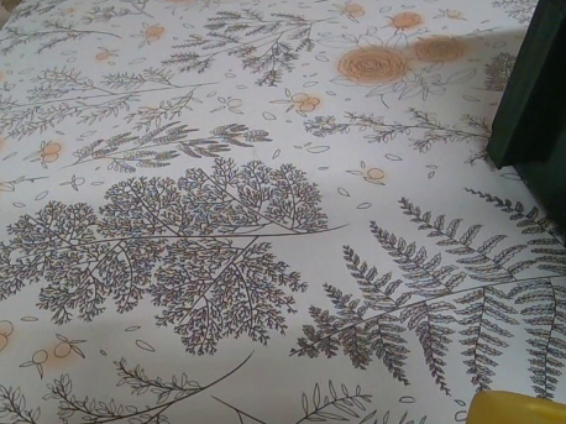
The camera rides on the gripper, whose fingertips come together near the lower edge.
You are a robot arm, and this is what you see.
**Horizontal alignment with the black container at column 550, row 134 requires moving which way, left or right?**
right

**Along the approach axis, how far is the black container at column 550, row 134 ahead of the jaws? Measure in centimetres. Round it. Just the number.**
12

